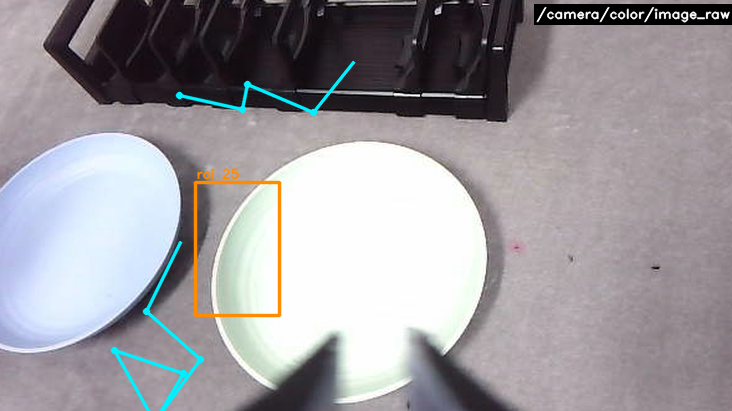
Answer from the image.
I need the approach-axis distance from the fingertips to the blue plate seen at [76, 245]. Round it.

13 in

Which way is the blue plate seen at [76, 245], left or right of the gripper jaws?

left

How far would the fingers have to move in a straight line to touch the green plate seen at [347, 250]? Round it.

12 in

